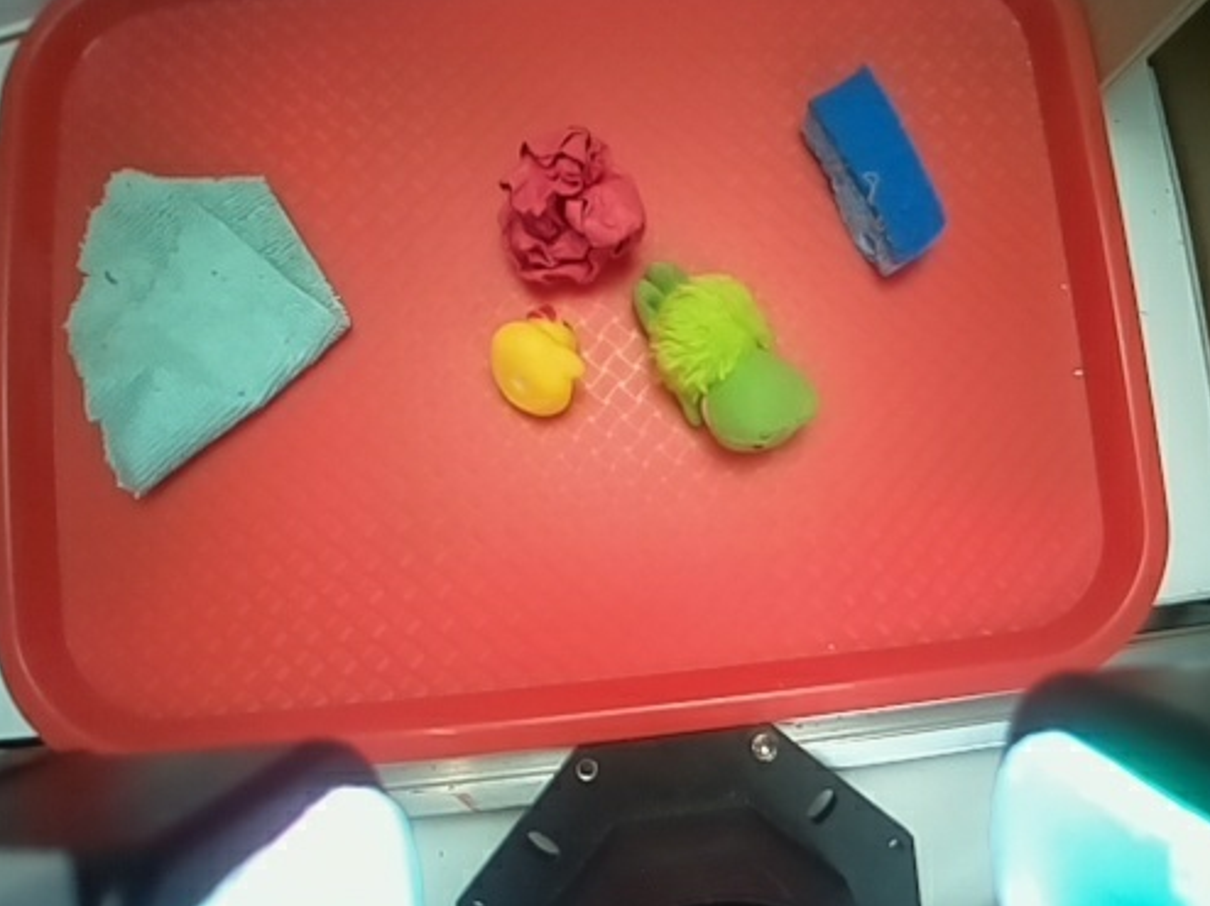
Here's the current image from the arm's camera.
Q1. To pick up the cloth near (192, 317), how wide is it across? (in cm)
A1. 8.6

